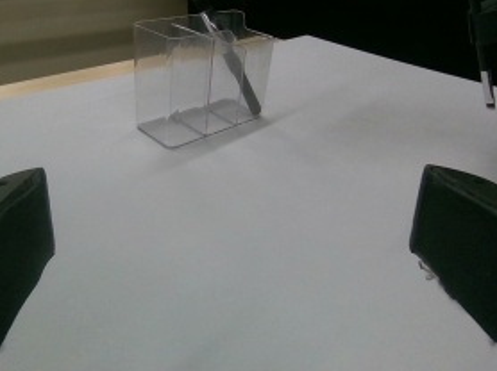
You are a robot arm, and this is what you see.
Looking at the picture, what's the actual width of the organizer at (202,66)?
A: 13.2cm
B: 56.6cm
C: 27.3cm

A: 13.2cm

